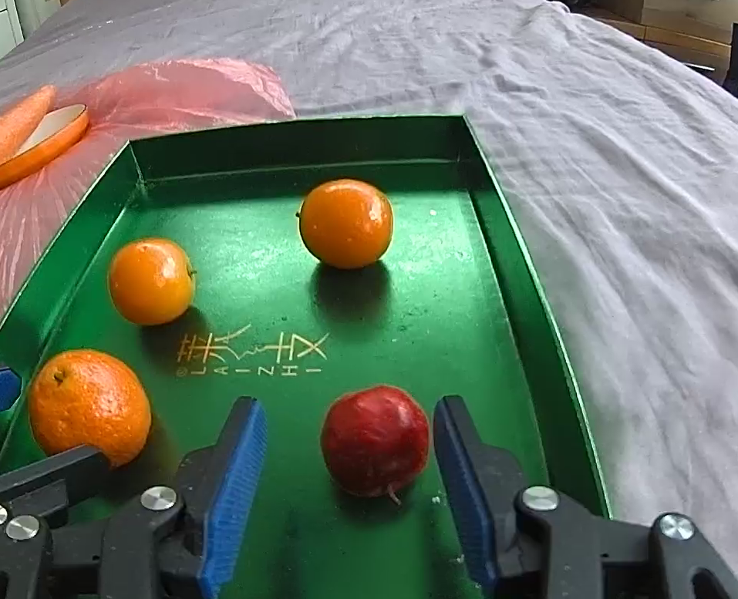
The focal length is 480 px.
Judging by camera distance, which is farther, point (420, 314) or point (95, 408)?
point (420, 314)

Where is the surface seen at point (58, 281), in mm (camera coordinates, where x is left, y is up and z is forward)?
(155, 8, 202)

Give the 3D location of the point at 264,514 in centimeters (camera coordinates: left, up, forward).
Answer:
(3.3, -6.9, 13.8)

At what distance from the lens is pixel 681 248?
203 millimetres

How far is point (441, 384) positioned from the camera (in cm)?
17.2

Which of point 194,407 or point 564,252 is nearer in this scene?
point 194,407

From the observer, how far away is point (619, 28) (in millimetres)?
1150

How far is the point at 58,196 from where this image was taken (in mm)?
285

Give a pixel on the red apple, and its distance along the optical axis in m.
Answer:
[372, 451], 0.127 m

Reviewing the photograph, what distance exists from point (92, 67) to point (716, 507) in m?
0.831

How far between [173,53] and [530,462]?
0.673 metres

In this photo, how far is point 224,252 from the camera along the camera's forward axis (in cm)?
23.3

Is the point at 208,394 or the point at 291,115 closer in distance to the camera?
the point at 208,394

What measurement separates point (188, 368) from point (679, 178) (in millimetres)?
298

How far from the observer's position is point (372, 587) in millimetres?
120

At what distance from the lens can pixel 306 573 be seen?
124 millimetres

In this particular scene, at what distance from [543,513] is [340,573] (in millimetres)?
76

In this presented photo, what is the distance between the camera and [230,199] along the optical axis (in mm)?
270
